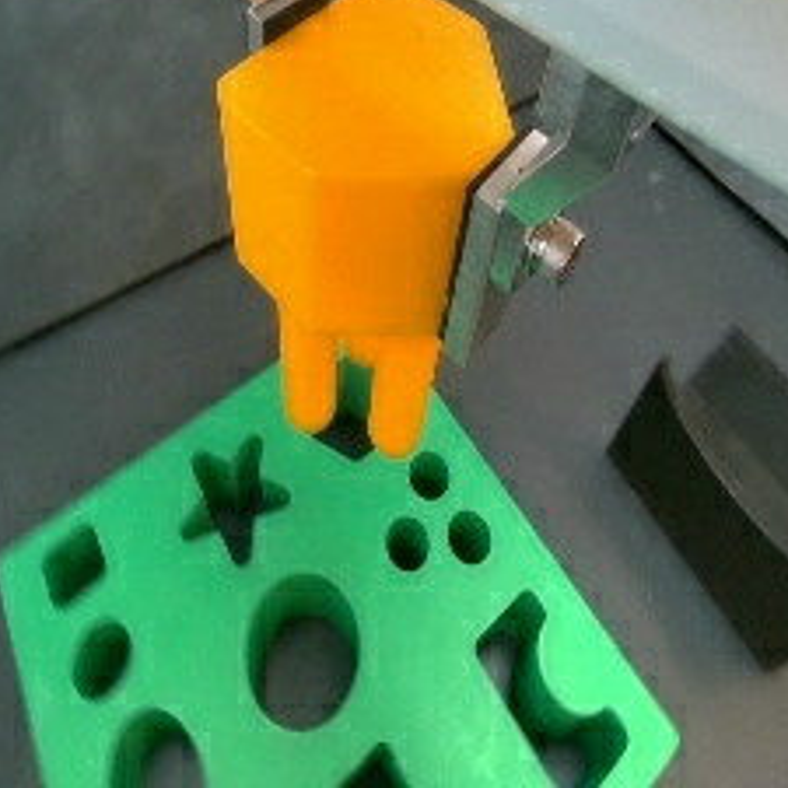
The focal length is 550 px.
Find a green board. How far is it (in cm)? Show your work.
Position in the image: (148, 611)
Opposite edges: (1, 576), (562, 576)
Apparent span = 562 - 1 = 561 px
Real span ≈ 27.5 cm
Depth = focal length * real span / apparent span = 550 * 27.5 / 561 = 27.0 cm
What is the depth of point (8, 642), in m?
0.300
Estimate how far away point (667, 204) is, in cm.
46.8
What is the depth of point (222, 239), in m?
0.439
